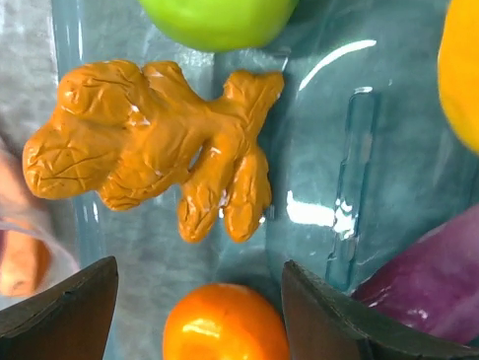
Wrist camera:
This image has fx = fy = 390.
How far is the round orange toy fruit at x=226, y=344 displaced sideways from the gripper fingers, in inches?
right by 0.5 in
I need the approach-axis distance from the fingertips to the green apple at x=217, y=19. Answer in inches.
approx. 2.9 in
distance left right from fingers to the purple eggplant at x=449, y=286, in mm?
right by 99 mm
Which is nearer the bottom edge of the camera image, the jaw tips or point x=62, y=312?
point x=62, y=312
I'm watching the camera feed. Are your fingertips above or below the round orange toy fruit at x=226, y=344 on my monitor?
above
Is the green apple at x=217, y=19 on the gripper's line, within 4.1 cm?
no
